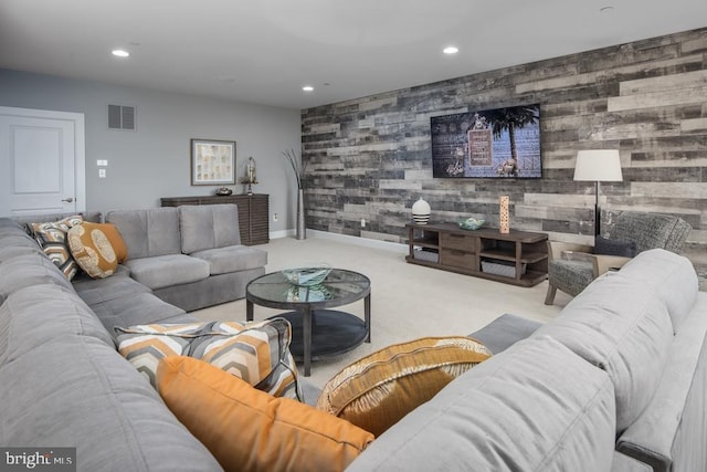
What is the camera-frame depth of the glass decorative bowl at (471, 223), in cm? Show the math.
Edges: (459, 222), (483, 224)
Actual span parallel to the image plane ≈ 30.4 cm
Span in pixels = sqrt((483 - 459)^2 + (224 - 222)^2) = 24 px
Focal length ≈ 430 px
Distance from the camera = focal length * actual span / span in pixels = 430 * 30.4 / 24 = 544.7 cm
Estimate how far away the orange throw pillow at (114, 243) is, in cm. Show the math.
Edges: (102, 223), (124, 262)
Actual span parallel to the image plane ≈ 36.4 cm
Span in pixels = sqrt((124 - 102)^2 + (262 - 223)^2) = 45 px
Distance from the camera = focal length * actual span / span in pixels = 430 * 36.4 / 45 = 347.8 cm
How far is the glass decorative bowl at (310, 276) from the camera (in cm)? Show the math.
Edges: (283, 273), (331, 270)
Actual span parallel to the image plane ≈ 33.5 cm
Span in pixels = sqrt((331 - 283)^2 + (273 - 270)^2) = 48 px
Distance from the camera = focal length * actual span / span in pixels = 430 * 33.5 / 48 = 300.1 cm
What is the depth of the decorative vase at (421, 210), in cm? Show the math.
Edges: (421, 197), (421, 224)
Actual span parallel to the image plane ≈ 36.9 cm
Span in pixels = 224 - 197 = 27 px
Distance from the camera = focal length * actual span / span in pixels = 430 * 36.9 / 27 = 587.7 cm
